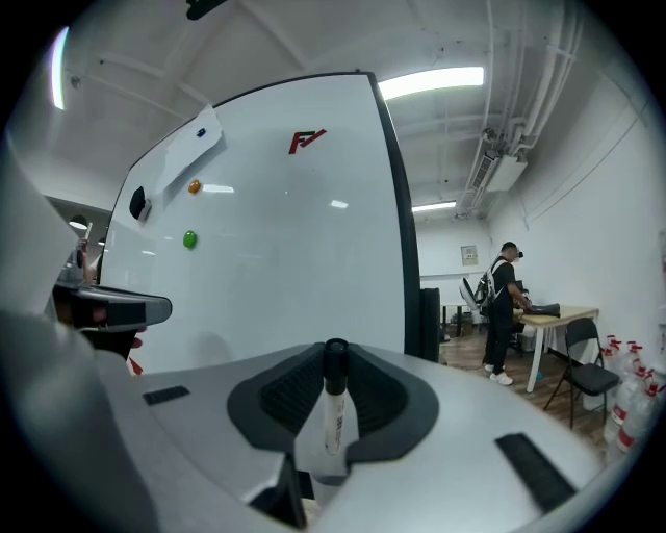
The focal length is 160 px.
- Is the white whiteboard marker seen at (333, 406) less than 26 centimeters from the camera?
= yep
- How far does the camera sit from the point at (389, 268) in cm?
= 18.2
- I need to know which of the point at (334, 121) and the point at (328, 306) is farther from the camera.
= point at (334, 121)
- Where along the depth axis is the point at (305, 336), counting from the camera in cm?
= 17.7
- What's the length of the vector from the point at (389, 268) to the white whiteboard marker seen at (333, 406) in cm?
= 15.3
